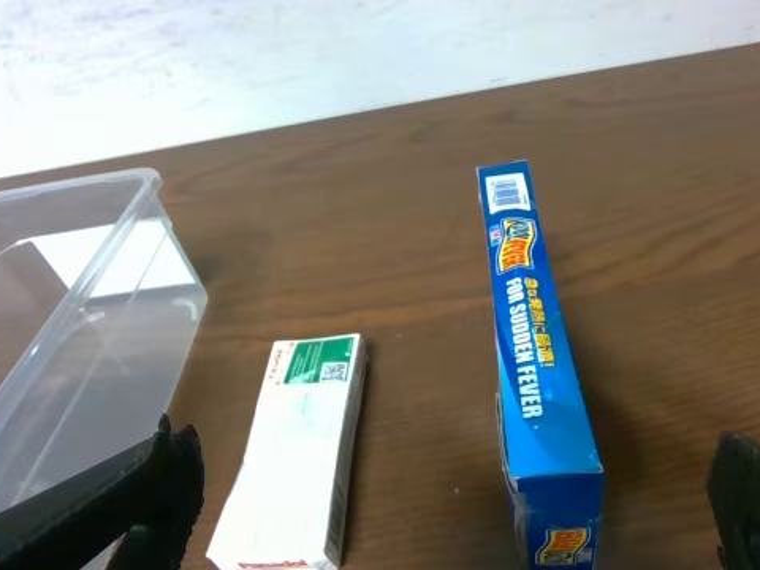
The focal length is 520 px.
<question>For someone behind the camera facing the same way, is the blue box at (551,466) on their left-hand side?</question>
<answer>no</answer>
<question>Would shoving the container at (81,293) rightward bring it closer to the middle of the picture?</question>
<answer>yes</answer>
